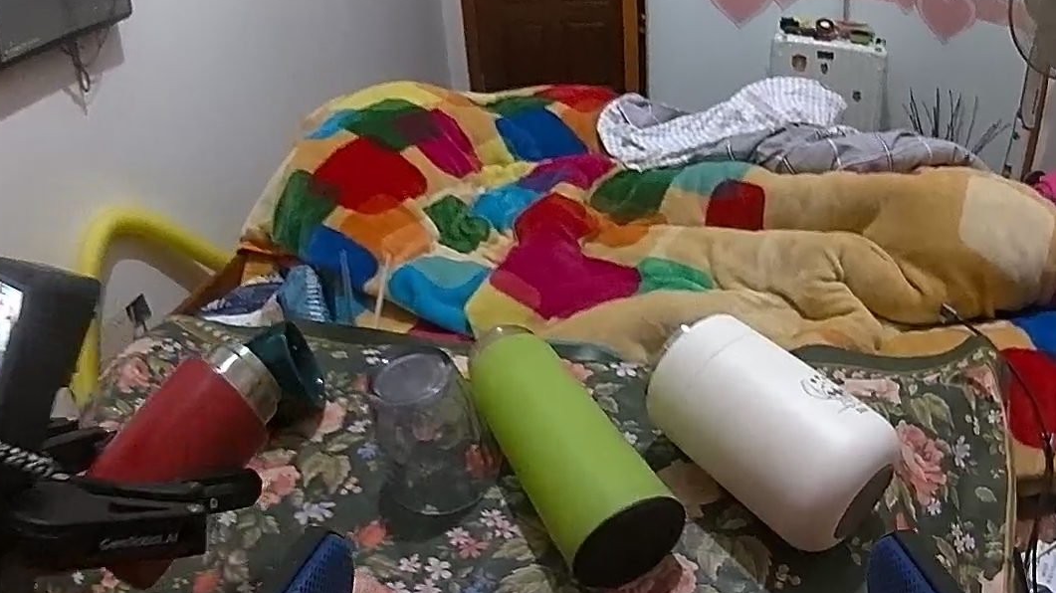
Which way should the red cup be pushed to move it toward the middle of the photo, right or left? Right.
Putting the green bottle located at (574, 463) and the red cup in a lunchbox without changing their sideways order in the image, on which side does the green bottle located at (574, 463) end up: left or right? Right.
